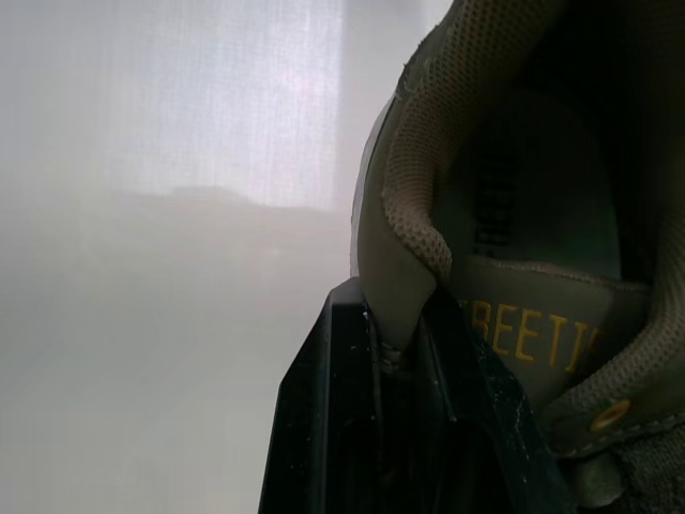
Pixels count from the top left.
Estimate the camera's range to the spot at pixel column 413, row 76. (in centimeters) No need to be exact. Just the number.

6

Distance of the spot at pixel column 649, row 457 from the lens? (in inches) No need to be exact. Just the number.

3

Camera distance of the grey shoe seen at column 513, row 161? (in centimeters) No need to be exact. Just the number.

10

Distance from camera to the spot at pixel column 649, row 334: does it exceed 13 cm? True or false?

false

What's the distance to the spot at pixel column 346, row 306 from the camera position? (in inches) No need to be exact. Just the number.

3

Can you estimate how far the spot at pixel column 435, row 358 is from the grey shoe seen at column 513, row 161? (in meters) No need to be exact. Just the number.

0.06

